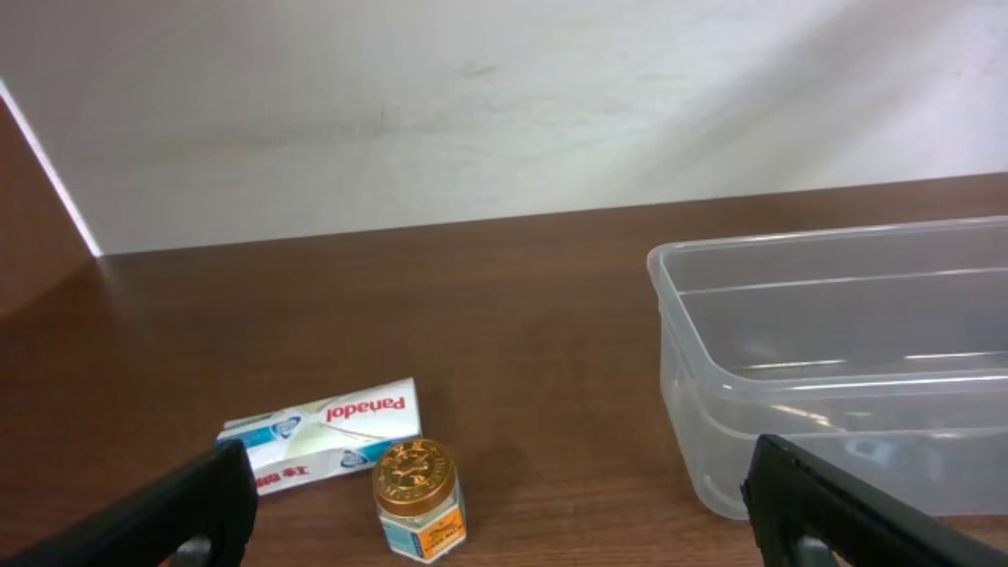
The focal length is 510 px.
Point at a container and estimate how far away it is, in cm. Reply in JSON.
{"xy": [835, 328], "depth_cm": 32.4}
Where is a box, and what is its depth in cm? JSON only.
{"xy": [312, 441], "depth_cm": 29.6}
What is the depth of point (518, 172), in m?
0.604
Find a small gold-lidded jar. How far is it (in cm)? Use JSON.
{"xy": [418, 490], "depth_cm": 23.5}
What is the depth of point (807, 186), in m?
0.608
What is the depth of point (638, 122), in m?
0.574
